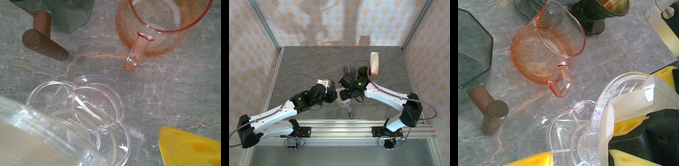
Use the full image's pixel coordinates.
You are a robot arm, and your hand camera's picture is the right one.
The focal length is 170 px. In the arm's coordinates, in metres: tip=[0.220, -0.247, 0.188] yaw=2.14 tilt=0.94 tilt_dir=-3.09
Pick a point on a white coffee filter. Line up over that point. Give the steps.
White coffee filter: pixel (645, 97)
Going straight down, the gripper lands at: (508, 156)
Offset right in the picture ~ 0.051 m
Offset up in the picture ~ 0.041 m
Picture right, in the arm's axes = (cos(yaw), sin(yaw)) = (cos(2.14), sin(2.14)) = (-0.539, 0.842)
Picture up, in the arm's axes = (-sin(yaw), cos(yaw)) = (-0.842, -0.539)
Move = offset right * picture right + offset up * picture up = 0.051 * (-0.539, 0.842) + 0.041 * (-0.842, -0.539) = (-0.062, 0.021) m
Goal = tip + move = (0.220, -0.247) + (-0.062, 0.021) = (0.158, -0.226) m
Length of the move = sqrt((-0.062)**2 + 0.021**2) = 0.065 m
Lined up before the move (within 0.02 m)? 0.065 >= 0.02, so no
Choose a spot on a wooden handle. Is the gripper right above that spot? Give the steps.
Wooden handle: pixel (489, 110)
Going straight down, the gripper lands at: (508, 156)
Offset right in the picture ~ -0.040 m
Offset up in the picture ~ 0.040 m
Picture right, in the arm's axes = (cos(yaw), sin(yaw)) = (cos(2.14), sin(2.14)) = (-0.539, 0.842)
Picture up, in the arm's axes = (-sin(yaw), cos(yaw)) = (-0.842, -0.539)
Move = offset right * picture right + offset up * picture up = -0.040 * (-0.539, 0.842) + 0.040 * (-0.842, -0.539) = (-0.012, -0.055) m
Goal = tip + move = (0.220, -0.247) + (-0.012, -0.055) = (0.208, -0.302) m
Length of the move = sqrt((-0.012)**2 + (-0.055)**2) = 0.056 m
Lined up (within 0.02 m)? 0.056 >= 0.02, so no
